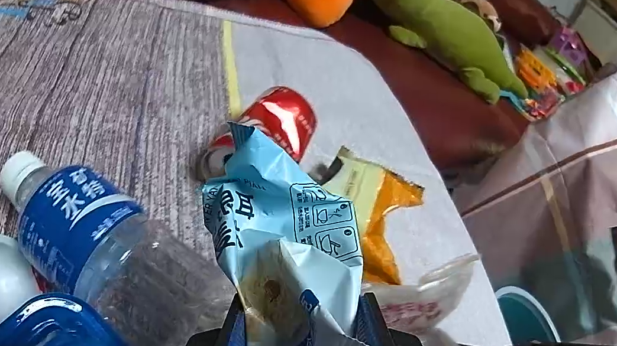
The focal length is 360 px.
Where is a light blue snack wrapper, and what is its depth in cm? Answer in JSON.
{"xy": [287, 245], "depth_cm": 11.0}
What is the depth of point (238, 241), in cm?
11.4
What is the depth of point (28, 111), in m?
0.222
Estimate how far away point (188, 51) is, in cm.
34.7
